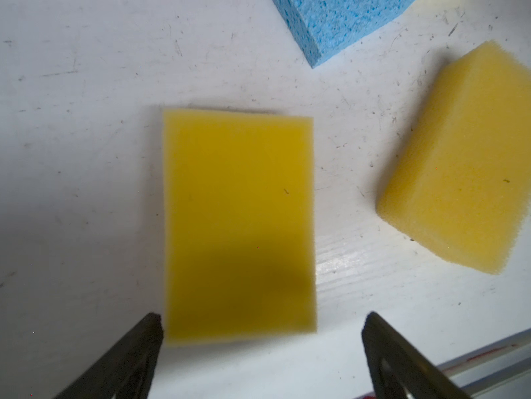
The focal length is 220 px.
- TCP correction for the yellow sponge @ (x=238, y=160) (centimetres; use signs: + is right and up): [-1, +5]
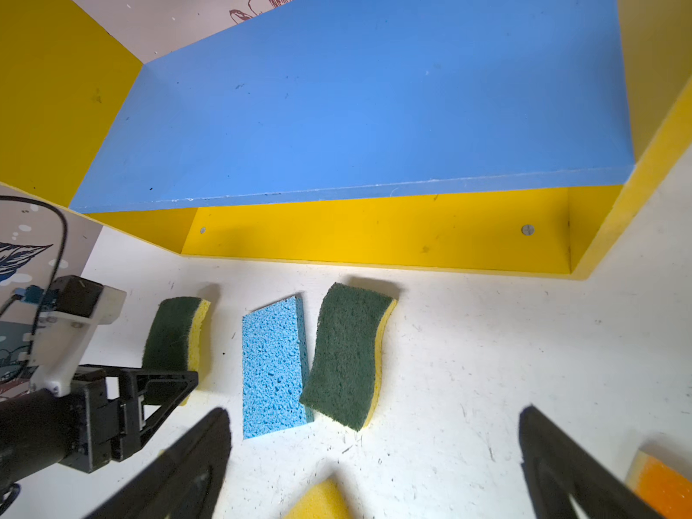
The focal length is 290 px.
- TCP correction for the yellow sponge @ (x=322, y=501) (centimetres; count right and up as positive): [-4, -18]
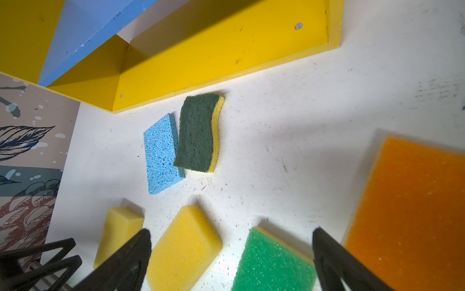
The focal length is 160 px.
- TCP correction for the smooth blue shelf board @ (x=91, y=20) (centimetres; count right and up as positive): [-19, +13]
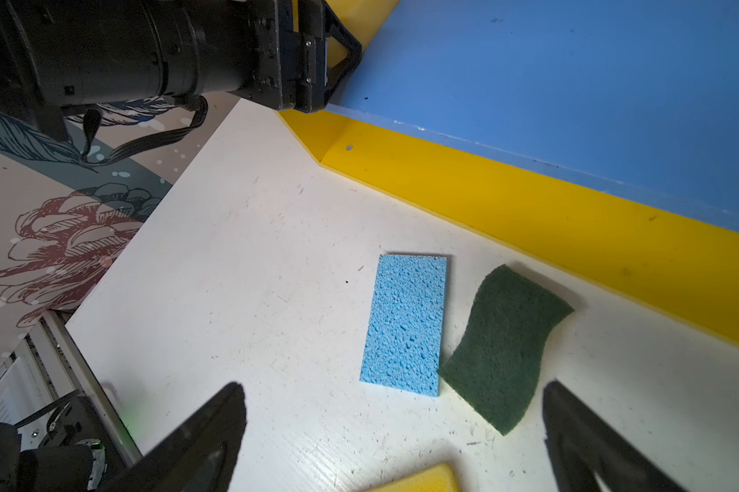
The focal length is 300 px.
- TCP correction for the smooth blue shelf board @ (x=633, y=81) (centimetres; count right and up as positive): [+14, +8]
